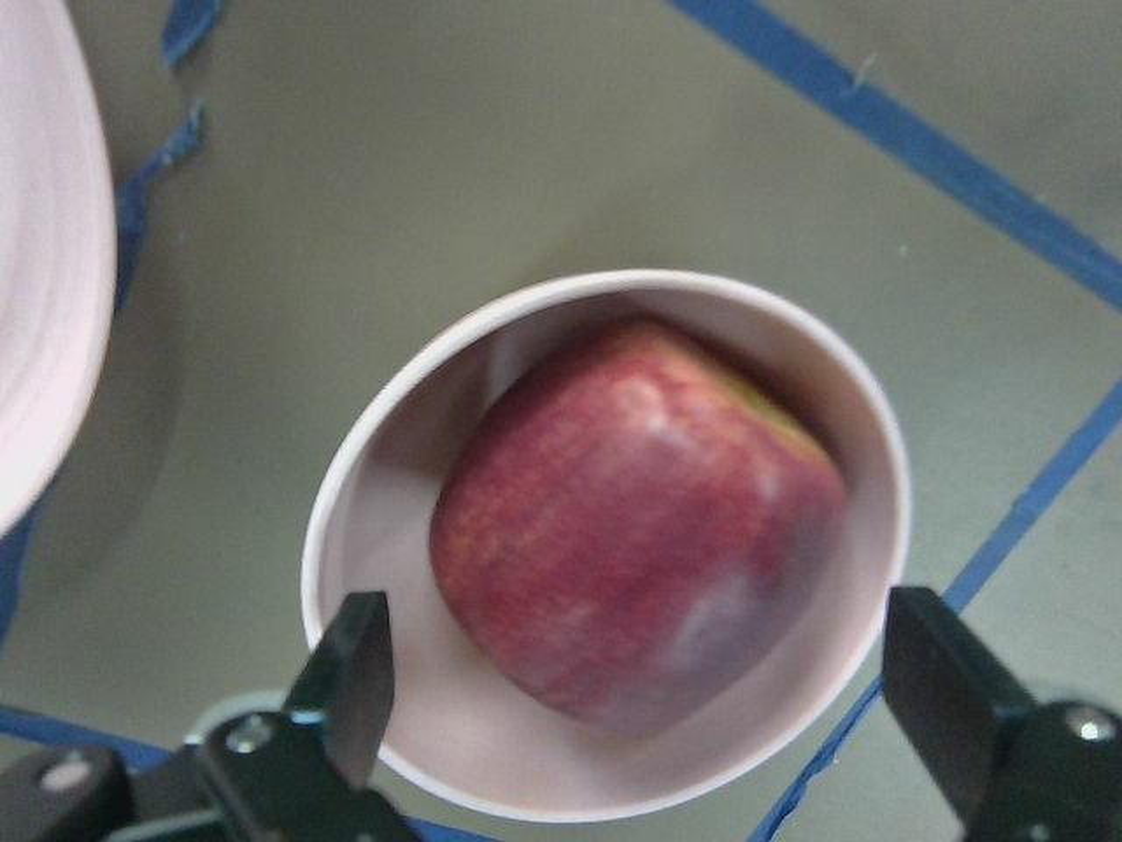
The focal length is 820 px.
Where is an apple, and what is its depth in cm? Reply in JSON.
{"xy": [637, 516], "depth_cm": 15.0}
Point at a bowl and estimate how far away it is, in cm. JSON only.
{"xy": [468, 737], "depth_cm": 18.3}
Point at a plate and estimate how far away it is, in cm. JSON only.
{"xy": [56, 193], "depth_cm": 15.7}
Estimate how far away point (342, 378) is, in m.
0.196
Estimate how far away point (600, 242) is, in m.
0.191
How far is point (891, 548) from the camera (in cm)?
18.8
